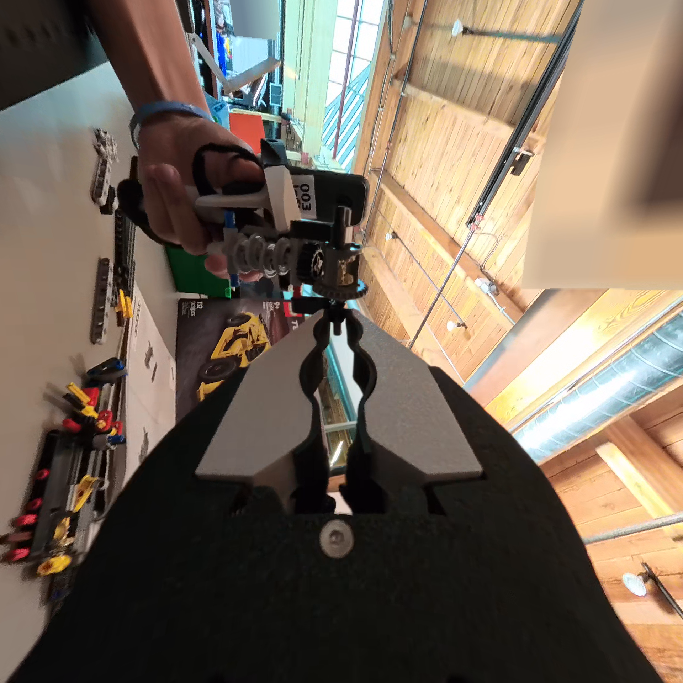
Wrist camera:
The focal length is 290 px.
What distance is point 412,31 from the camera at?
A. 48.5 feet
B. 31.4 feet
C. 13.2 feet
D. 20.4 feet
C
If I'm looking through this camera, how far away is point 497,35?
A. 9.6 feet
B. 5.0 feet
A
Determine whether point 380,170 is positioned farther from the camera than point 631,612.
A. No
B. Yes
B
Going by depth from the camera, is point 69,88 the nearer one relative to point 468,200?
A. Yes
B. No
A
